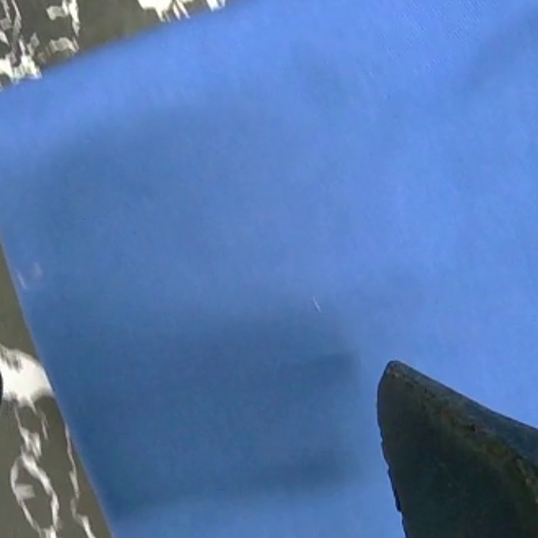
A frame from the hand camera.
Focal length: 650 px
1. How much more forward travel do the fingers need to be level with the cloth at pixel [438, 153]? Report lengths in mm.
45 mm more.
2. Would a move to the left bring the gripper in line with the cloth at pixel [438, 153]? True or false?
false
